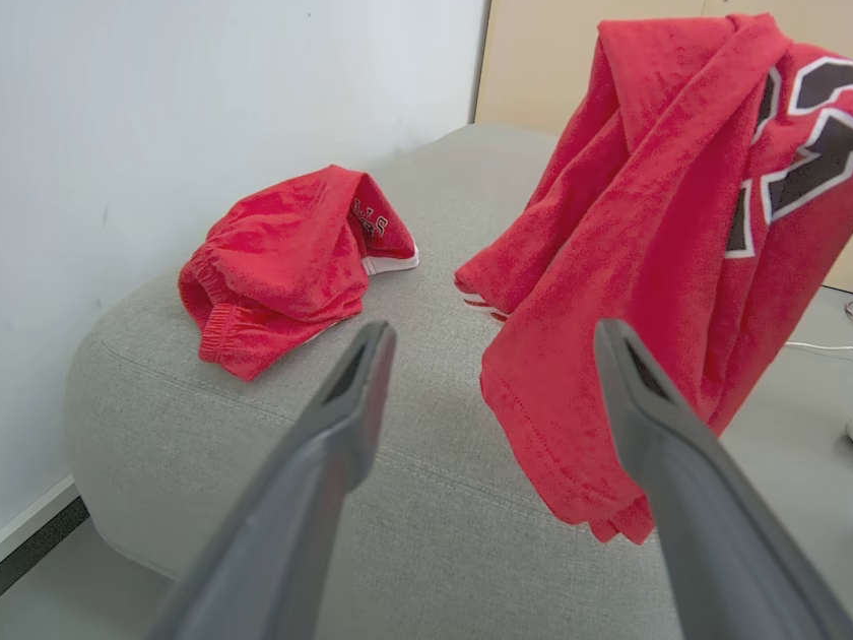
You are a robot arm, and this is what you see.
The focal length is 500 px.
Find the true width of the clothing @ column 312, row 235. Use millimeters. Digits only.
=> 184
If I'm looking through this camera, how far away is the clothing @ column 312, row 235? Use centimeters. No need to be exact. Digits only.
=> 38
